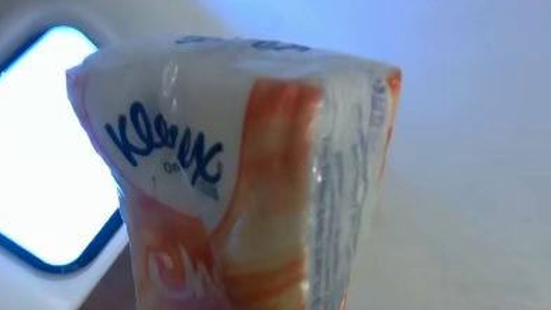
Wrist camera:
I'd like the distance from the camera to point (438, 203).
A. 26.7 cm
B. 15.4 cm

A.

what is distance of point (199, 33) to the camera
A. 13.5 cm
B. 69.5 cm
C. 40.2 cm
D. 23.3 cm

D.

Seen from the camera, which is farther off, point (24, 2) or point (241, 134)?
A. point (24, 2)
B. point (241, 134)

A.

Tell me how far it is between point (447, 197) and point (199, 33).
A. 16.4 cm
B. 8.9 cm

A.

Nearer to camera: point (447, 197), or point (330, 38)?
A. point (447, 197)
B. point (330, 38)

B.

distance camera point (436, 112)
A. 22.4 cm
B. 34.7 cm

A.

